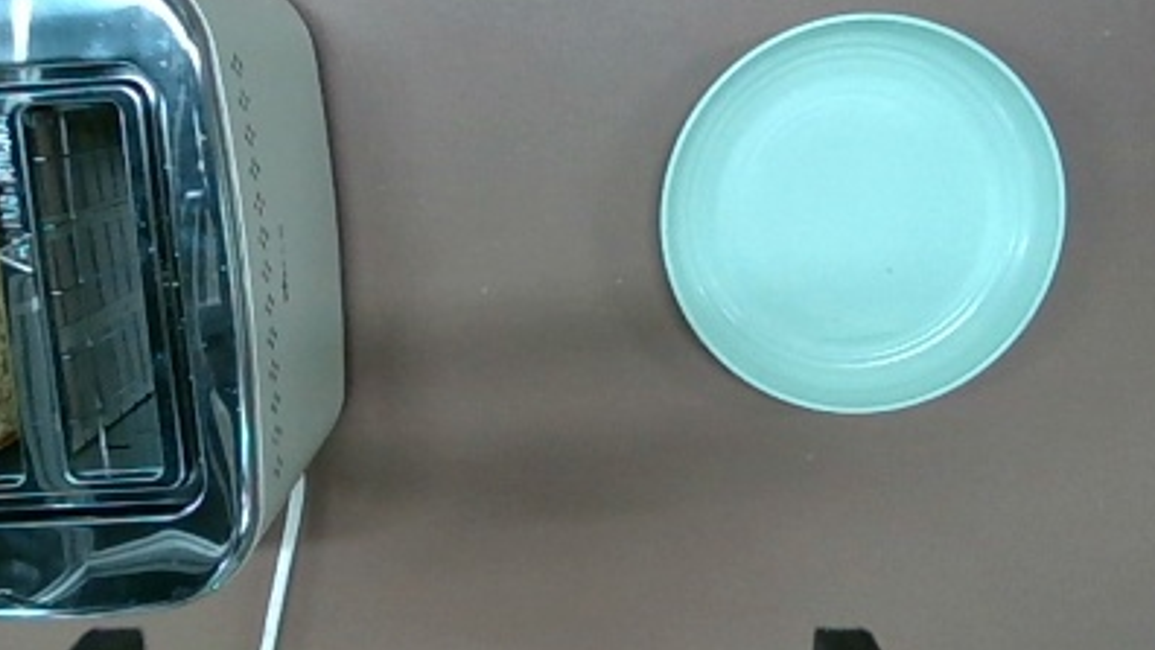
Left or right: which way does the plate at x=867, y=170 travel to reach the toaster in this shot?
left
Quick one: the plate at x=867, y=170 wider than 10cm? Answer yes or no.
yes
